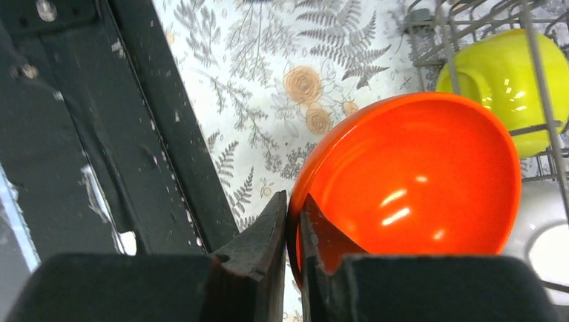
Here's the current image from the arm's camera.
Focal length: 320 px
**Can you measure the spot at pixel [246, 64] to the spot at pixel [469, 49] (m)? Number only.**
0.203

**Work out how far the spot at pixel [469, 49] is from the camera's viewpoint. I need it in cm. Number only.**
26.7

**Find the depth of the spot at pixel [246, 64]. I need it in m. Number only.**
0.322

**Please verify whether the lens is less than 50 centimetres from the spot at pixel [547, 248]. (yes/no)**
yes

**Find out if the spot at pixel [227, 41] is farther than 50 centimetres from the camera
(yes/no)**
no

